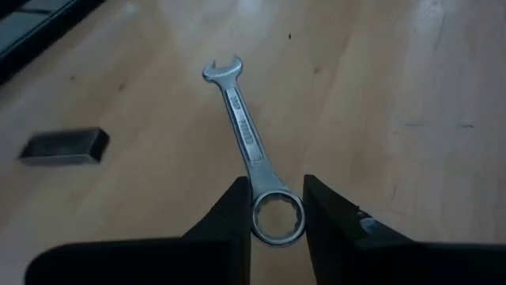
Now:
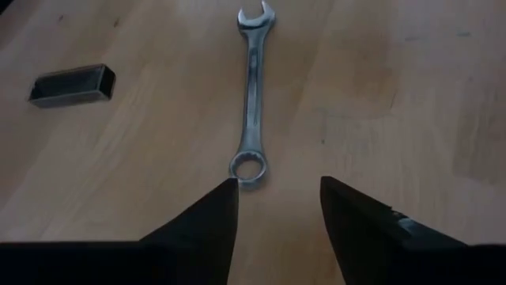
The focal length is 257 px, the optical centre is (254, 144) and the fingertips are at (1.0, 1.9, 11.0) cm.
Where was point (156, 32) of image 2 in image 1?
[157, 98]
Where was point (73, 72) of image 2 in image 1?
[67, 133]
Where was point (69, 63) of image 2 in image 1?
[67, 123]
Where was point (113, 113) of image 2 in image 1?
[102, 174]
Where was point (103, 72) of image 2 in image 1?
[97, 136]
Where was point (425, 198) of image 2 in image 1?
out of view
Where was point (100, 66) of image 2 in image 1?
[95, 129]
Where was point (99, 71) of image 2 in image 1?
[93, 135]
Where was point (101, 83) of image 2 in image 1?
[92, 147]
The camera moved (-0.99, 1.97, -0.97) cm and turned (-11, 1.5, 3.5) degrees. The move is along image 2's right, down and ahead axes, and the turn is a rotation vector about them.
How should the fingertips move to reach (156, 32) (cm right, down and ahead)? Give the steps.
Match in image 1: (157, 98)
Lens distortion: small
With the camera's turn undone = (157, 98) rotated by (11, -1.5, -3.5) degrees = (139, 51)
Shift in y = 51 - 32 = 19 px
Pixels from centre = 51 - 144 = -93 px
Depth = (focal length * move down - pixels from centre * move ahead) / shift = (257 * 1.97 - (-93) * (-0.97)) / 19 = (506.29 - 90.21) / 19 = 416.08 / 19 = 21.9 cm
Right of the camera = (x - centre x) * depth / focal length = (156 - 254) * 21.9 / 257 = -8.4 cm
Down from the camera = (y - centre y) * depth / focal length = (32 - 144) * 21.9 / 257 = -9.5 cm
From the fingertips = (right, down, depth) - fingertips = (-8.4, -9.5, 21.9) - (1.0, 1.9, 11.0) = (-9.4, -11.4, 10.9) cm
Between the fingers? no
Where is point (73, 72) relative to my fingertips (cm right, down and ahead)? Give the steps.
Match in image 1: (67, 133)
Lens distortion: small
With the camera's turn undone = (67, 133) rotated by (11, -1.5, -3.5) degrees = (50, 94)
Shift in x = 50 - 73 = -23 px
Pixels from centre = 50 - 254 = -204 px
Depth = (focal length * move right - pixels from centre * move ahead) / shift = (257 * (-0.99) - (-204) * (-0.97)) / (-23) = (-254.43 - 197.88) / (-23) = -452.31 / (-23) = 19.7 cm
Right of the camera ~ -14.1 cm
Down from the camera ~ -5.6 cm
From the fingertips = (right, down, depth) - fingertips = (-14.1, -5.6, 19.7) - (1.0, 1.9, 11.0) = (-15.1, -7.5, 8.7) cm
Between the fingers? no
